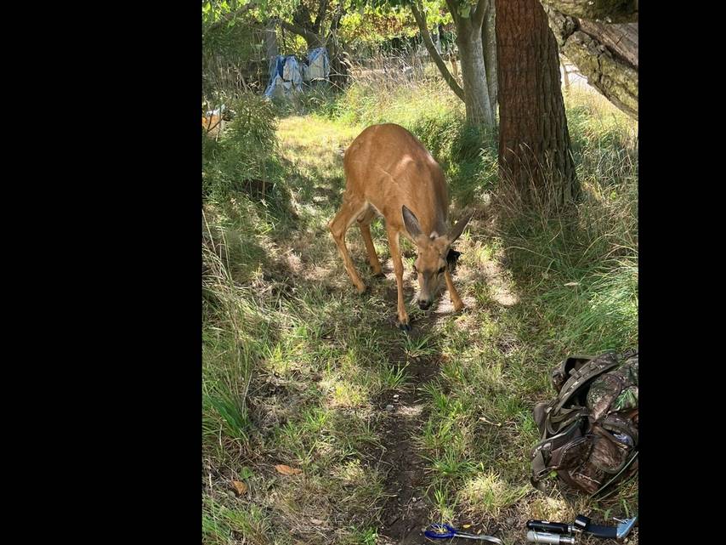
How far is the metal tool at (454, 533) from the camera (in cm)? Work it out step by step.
Opposite edges: (423, 533), (500, 539)
Real size parallel to the image plane ≈ 36.2 cm
Size in pixels = √((500 − 423)² + (539 − 533)²) = 77 px
Focal length ≈ 820 px
Depth = focal length × real size / size in pixels = 820 × 36.2 / 77 = 385.5 cm
